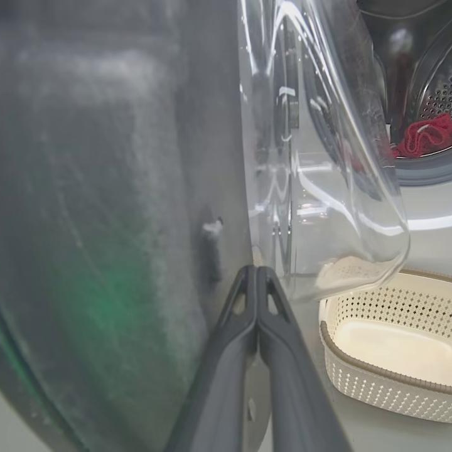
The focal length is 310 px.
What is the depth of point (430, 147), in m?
0.519
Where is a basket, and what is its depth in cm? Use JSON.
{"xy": [415, 341], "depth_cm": 59.7}
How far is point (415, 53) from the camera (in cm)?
64.3
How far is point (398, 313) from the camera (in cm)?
60.9
